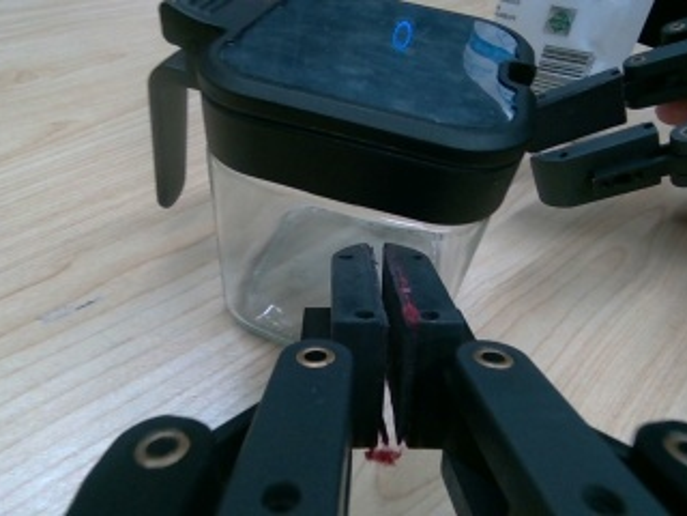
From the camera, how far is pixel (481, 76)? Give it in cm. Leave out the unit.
11.4
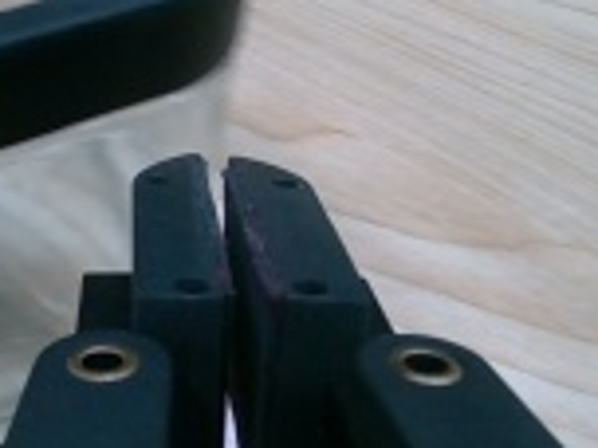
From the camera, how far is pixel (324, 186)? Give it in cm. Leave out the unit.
19.2
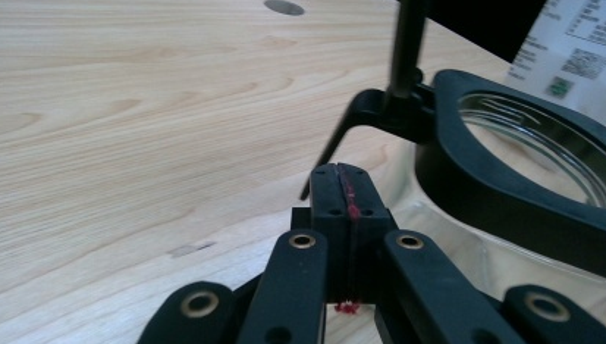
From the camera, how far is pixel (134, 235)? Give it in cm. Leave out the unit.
13.6
